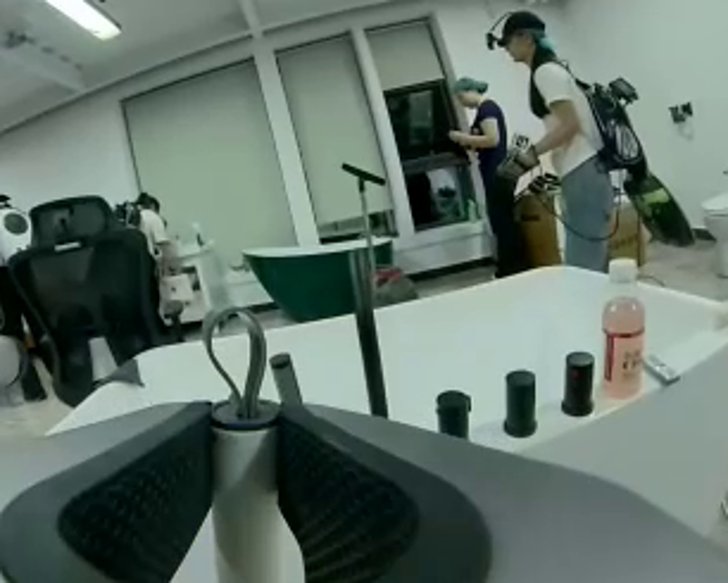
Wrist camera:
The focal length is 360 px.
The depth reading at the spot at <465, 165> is 3.45 m.
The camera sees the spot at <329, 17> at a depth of 2.82 m.
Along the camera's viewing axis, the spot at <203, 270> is 2.80 m out.
